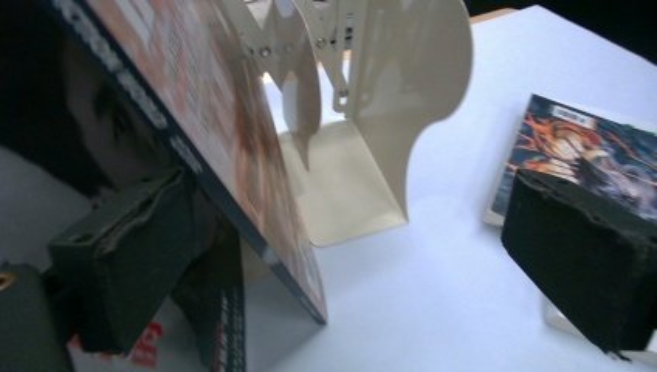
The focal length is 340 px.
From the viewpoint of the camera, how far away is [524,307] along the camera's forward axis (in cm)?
24.4

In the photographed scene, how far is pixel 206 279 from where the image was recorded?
0.628ft

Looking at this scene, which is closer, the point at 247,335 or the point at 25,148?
the point at 25,148

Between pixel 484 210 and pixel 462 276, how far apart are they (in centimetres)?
7.2

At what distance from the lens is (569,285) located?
0.072 m

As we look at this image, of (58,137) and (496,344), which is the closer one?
(58,137)

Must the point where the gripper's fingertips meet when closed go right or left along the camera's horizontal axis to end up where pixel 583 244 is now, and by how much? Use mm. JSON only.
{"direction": "right", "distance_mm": 42}

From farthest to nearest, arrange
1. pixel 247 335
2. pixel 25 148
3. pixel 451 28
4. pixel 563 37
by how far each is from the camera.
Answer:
pixel 563 37 > pixel 247 335 > pixel 451 28 > pixel 25 148

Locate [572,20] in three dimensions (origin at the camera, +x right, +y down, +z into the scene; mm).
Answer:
(928, -625, 1264)

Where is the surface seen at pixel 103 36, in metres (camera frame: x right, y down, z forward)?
(-0.044, -0.029, 0.065)

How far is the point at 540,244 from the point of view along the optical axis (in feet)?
0.258

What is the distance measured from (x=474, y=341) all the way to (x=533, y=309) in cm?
5.5

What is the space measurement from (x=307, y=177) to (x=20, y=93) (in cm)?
22.0

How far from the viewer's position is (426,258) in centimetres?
26.6

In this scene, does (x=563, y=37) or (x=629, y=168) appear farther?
(x=563, y=37)

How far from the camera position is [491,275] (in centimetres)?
25.9

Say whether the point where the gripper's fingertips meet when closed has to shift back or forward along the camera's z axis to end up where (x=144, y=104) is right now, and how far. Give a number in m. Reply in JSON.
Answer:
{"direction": "back", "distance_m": 0.036}

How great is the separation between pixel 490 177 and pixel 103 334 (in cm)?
32.7

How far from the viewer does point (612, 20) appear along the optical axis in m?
1.141

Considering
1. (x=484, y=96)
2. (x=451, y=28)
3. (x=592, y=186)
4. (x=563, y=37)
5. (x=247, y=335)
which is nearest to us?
(x=451, y=28)

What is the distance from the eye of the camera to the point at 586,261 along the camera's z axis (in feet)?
0.220

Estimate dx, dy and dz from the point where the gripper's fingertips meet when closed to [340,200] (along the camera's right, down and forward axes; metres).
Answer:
(0.001, 0.011, 0.185)

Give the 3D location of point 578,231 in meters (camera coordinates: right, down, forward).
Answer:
(0.051, 0.009, 0.068)

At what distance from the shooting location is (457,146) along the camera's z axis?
0.345 meters

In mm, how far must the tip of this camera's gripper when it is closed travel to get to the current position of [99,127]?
109

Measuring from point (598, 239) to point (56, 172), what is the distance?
147mm

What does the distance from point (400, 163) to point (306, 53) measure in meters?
0.120
